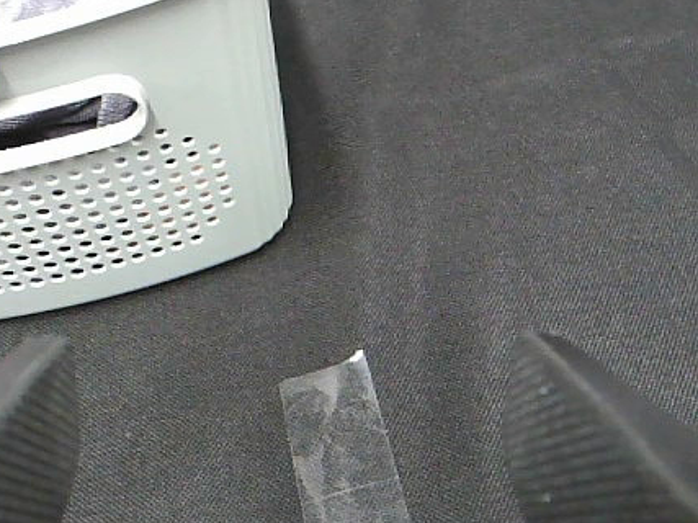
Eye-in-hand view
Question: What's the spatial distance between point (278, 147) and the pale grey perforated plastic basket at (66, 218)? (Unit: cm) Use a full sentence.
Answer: Measured in 3D, the distance from point (278, 147) to the pale grey perforated plastic basket at (66, 218) is 10.8 cm.

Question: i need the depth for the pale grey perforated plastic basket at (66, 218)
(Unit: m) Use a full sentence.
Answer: Measured from the camera, the pale grey perforated plastic basket at (66, 218) is 0.353 m away.

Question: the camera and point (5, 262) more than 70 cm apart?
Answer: no

